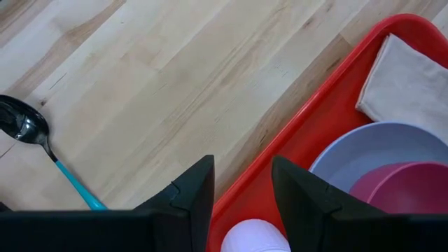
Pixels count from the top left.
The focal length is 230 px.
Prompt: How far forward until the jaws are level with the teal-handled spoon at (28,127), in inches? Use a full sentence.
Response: The along-axis distance from the fingertips to the teal-handled spoon at (28,127) works out to 5.6 in.

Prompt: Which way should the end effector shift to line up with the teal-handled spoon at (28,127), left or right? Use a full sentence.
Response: In this image, the teal-handled spoon at (28,127) sits on the gripper's left.

